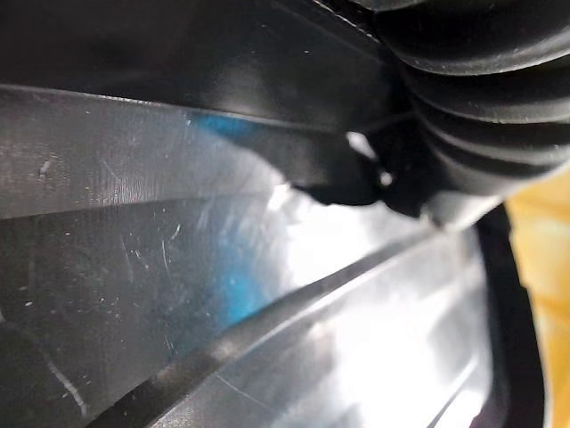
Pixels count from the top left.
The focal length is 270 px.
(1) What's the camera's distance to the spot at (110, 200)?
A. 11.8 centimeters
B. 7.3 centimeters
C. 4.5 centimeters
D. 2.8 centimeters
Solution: B. 7.3 centimeters
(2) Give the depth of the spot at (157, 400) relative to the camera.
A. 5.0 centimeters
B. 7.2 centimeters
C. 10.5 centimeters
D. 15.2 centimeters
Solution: B. 7.2 centimeters
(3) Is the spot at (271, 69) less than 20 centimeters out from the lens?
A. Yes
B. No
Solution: A. Yes
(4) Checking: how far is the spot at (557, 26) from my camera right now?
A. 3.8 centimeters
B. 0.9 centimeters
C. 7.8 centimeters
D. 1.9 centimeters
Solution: A. 3.8 centimeters
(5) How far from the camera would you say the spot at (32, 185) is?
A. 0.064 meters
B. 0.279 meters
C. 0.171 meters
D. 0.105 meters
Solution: A. 0.064 meters
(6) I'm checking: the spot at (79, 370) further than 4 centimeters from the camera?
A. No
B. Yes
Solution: B. Yes
